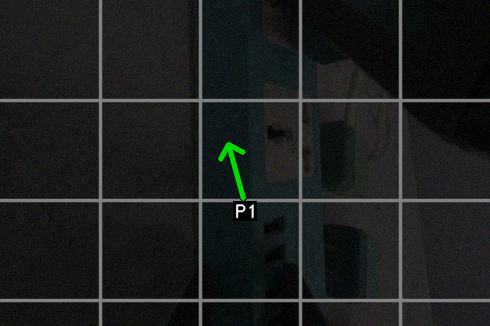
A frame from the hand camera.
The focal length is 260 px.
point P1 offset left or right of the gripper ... Left: 6 mm
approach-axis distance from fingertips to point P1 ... 23 mm
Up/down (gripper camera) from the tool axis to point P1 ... Up
